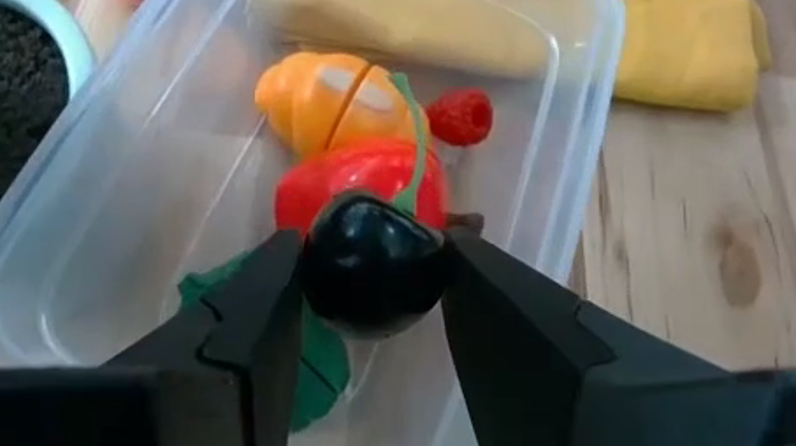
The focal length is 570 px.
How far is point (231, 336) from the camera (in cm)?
6.4
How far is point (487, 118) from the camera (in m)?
0.222
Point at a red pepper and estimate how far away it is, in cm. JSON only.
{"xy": [369, 167], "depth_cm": 17.4}
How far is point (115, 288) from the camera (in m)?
0.202
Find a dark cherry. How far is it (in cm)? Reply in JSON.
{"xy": [373, 255], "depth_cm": 9.3}
